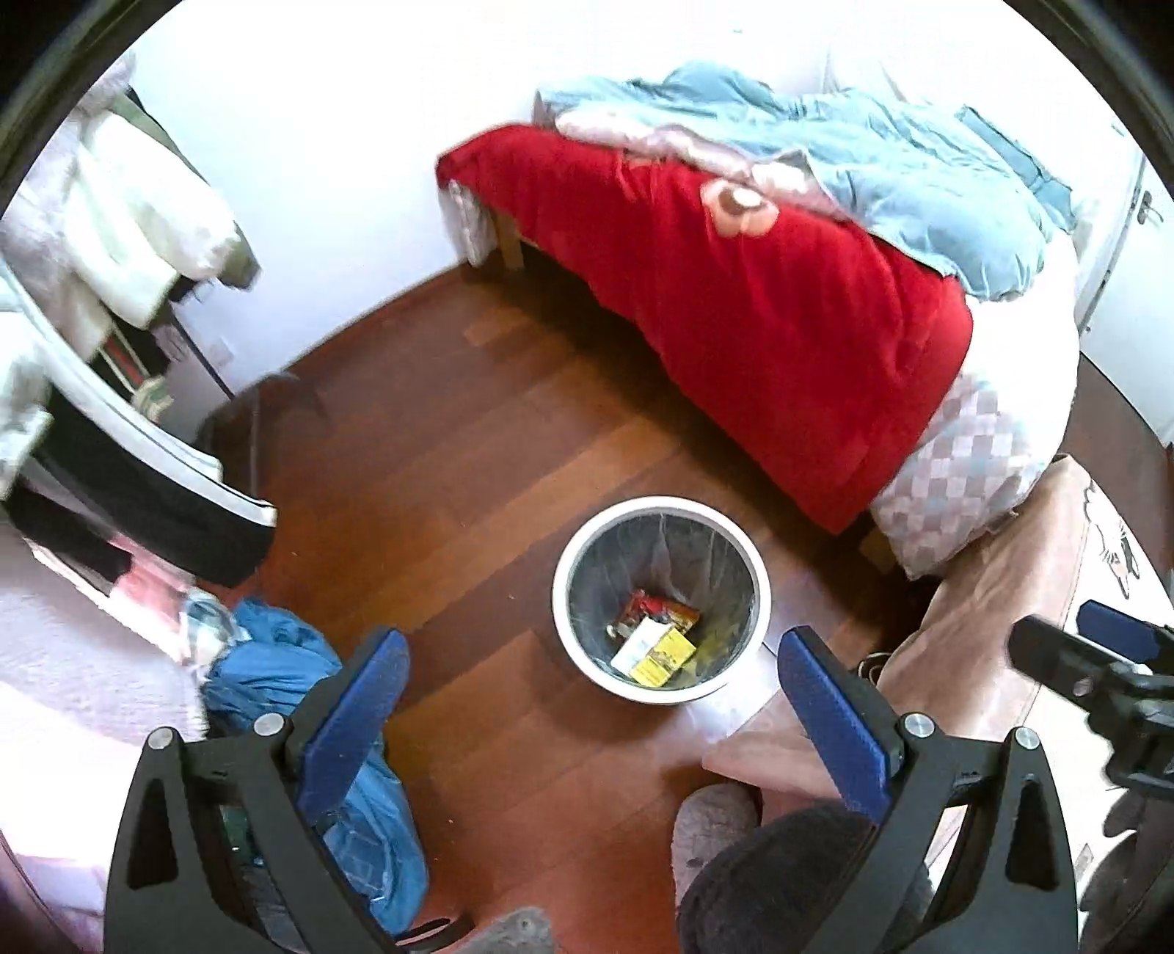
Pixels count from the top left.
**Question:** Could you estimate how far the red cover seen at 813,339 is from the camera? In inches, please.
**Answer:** ~21.5in

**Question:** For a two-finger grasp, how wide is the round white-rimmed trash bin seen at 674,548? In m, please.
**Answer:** ~0.248m

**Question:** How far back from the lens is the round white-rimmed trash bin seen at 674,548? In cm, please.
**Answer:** ~61.1cm

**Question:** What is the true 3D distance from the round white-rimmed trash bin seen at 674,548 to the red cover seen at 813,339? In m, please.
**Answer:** ~0.355m

